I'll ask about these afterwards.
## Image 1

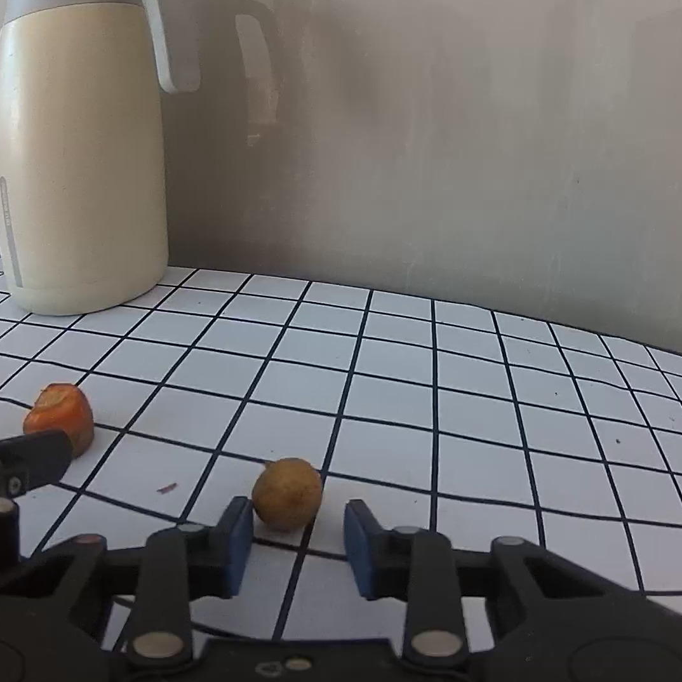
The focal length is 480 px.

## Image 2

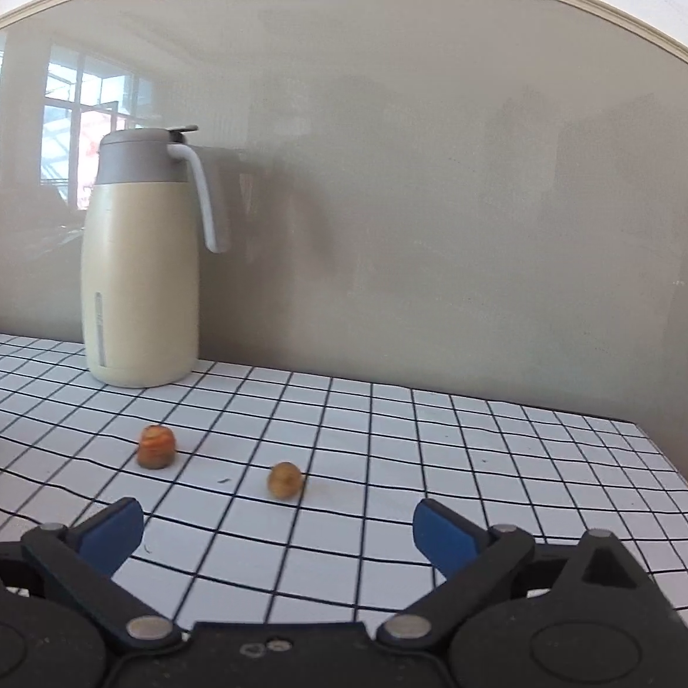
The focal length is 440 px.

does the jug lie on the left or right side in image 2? Left
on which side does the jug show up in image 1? Left
